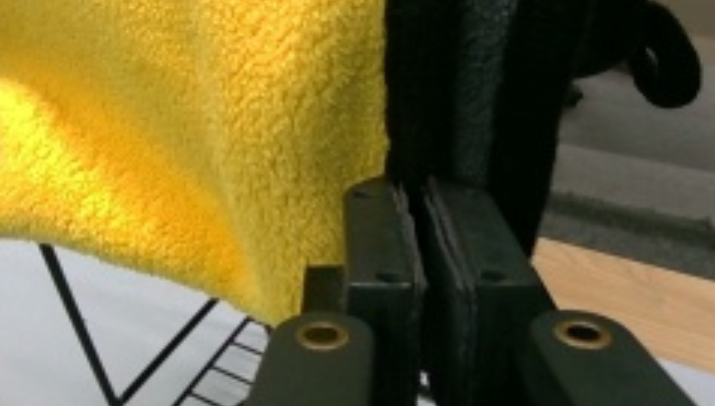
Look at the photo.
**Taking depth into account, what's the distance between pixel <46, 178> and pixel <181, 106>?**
Approximately 42 mm.

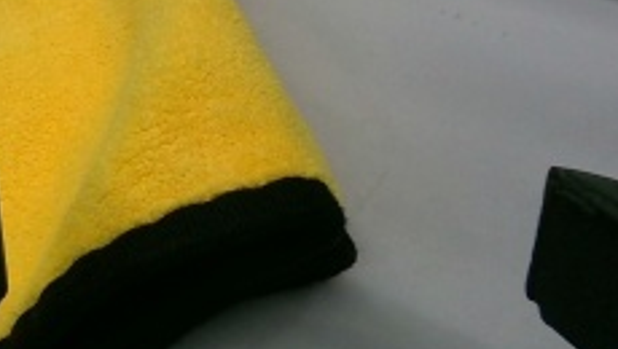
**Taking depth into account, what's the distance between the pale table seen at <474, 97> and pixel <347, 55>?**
Approximately 39 mm.

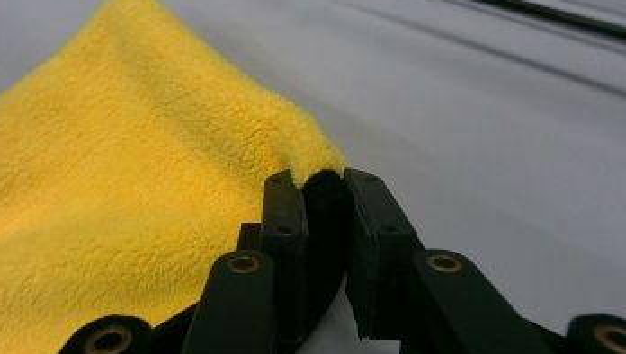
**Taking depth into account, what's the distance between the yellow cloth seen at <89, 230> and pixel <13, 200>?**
Approximately 50 mm.

